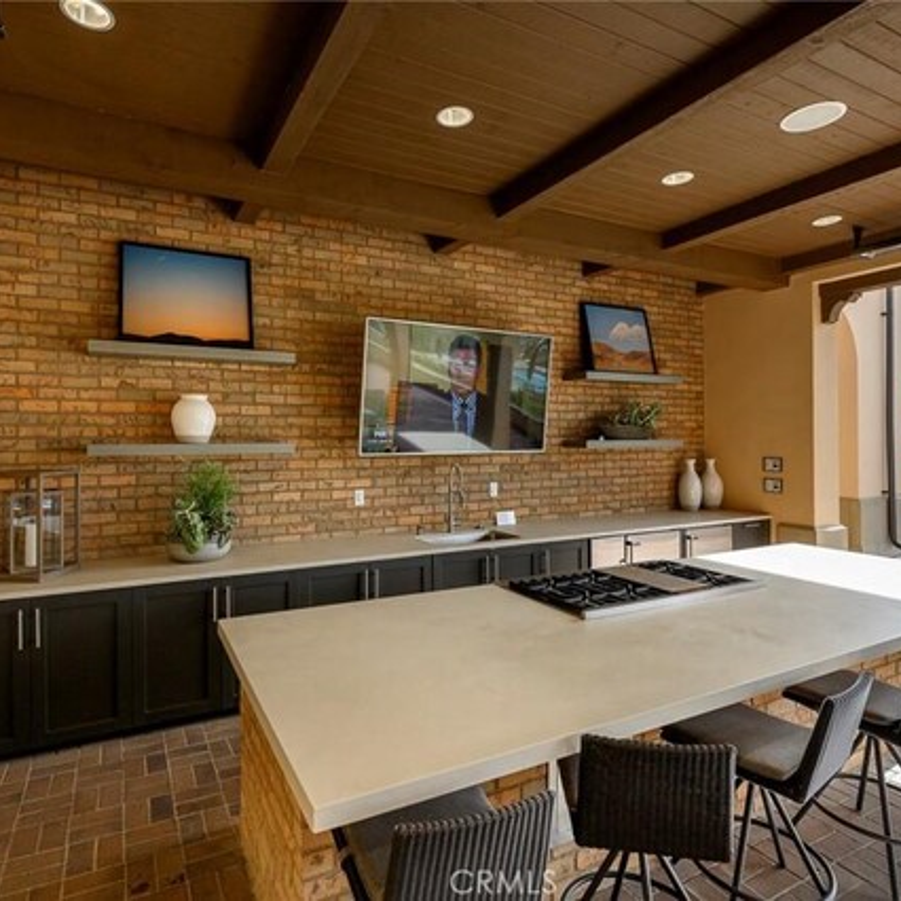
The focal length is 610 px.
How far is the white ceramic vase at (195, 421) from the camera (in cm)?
344.3
